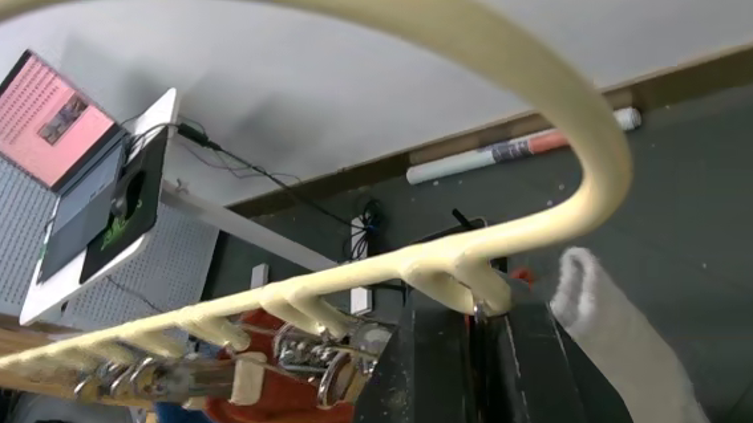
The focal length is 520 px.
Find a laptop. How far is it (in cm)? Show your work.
Location: (55, 135)
Edges: (32, 52), (92, 238)
Span in pixels = sqrt((92 - 32)**2 + (238 - 52)**2) = 195 px
Real span ~ 38.0 cm
Distance from the camera = focal length * real span / span in pixels = 520 * 38.0 / 195 = 101.3 cm
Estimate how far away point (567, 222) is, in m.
0.07
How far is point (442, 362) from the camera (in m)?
0.07
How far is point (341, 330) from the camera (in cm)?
9.6
